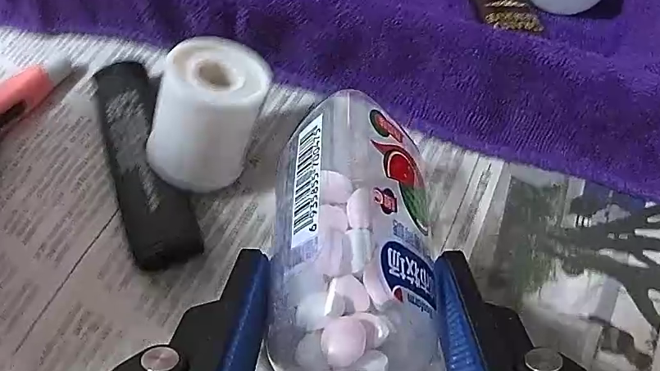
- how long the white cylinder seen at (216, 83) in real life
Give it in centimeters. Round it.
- 4 cm
